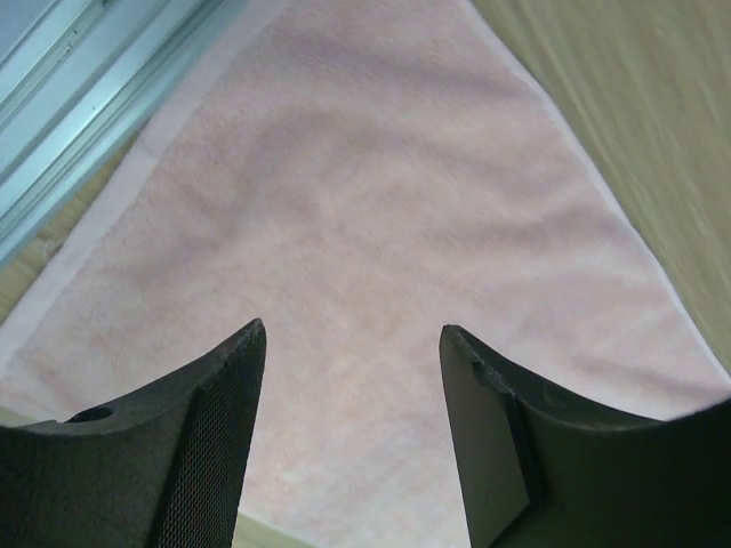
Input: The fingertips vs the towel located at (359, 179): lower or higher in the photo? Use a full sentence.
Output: In the photo, the fingertips appear lower than the towel located at (359, 179).
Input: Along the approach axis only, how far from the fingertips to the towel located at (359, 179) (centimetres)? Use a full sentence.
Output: The towel located at (359, 179) lies ahead of the gripper tips, along the gripper axis, by 12 centimetres.
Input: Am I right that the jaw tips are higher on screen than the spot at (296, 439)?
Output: Yes.
